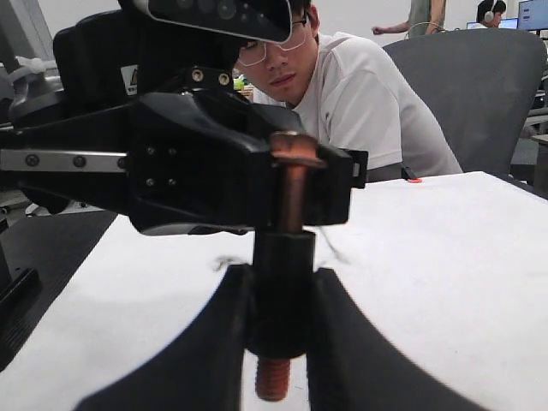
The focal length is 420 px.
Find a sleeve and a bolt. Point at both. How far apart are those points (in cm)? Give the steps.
Sleeve: at (360, 110), depth: about 71.0 cm
Bolt: at (32, 160), depth: about 14.9 cm
Difference in the image plane: about 25.7 cm
Depth difference = 71.0 - 14.9 = 56.1 cm
Total distance = sqrt(difference in the image plane^2 + depth difference^2) = sqrt(25.7^2 + 56.1^2) = 61.7 cm
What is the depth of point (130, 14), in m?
0.18
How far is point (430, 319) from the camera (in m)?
0.34
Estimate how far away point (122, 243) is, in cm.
52.6
